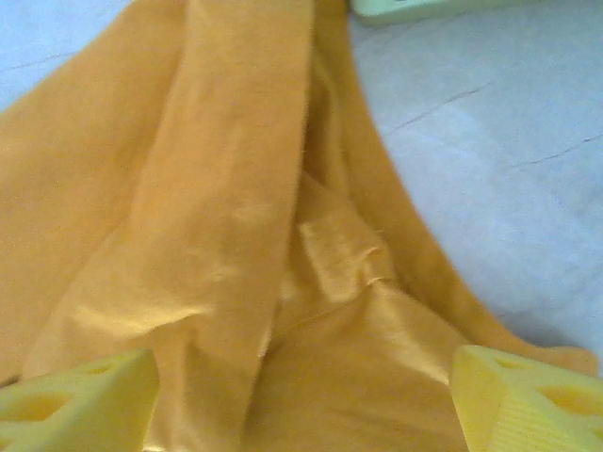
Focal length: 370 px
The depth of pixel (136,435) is 8.8 centimetres.
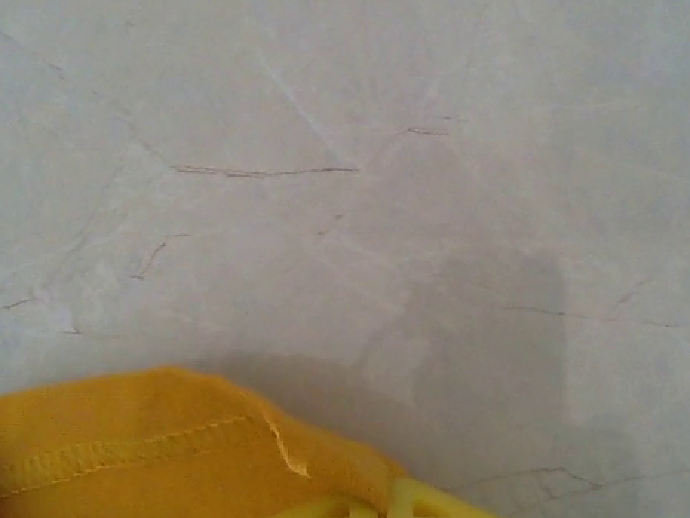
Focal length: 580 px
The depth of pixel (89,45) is 12.3 centimetres.
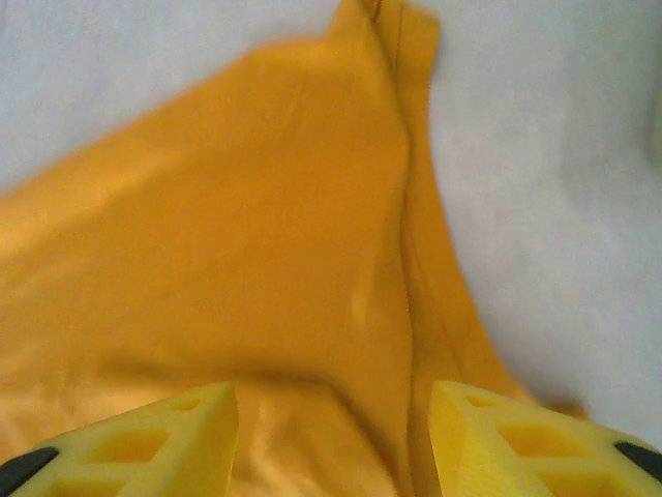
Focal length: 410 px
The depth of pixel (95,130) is 22.4 centimetres.
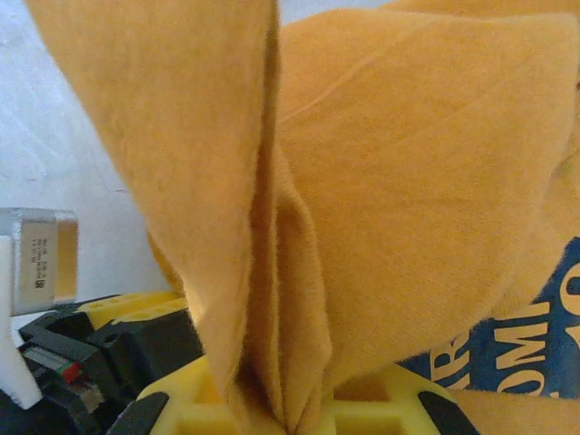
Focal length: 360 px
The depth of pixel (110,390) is 14.1 centimetres.
